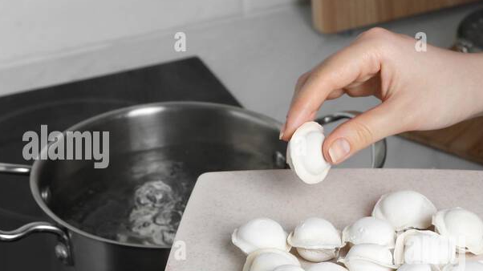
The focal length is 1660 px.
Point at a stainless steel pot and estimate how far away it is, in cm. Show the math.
Location: (95, 190)
Edges: (1, 240), (355, 112)
Apparent size = √((355 - 1)² + (240 - 112)²) = 376 px
Real size ≈ 26.6 cm
Distance from the camera = focal length × real size / apparent size = 1660 × 26.6 / 376 = 117.4 cm
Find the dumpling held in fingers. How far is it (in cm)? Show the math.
Location: (308, 154)
Edges: (306, 123), (311, 184)
Apparent size = √((311 - 306)² + (184 - 123)²) = 61 px
Real size ≈ 3.8 cm
Distance from the camera = focal length × real size / apparent size = 1660 × 3.8 / 61 = 103.4 cm
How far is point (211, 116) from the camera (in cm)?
122.5
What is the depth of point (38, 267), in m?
1.24
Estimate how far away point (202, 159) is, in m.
1.23
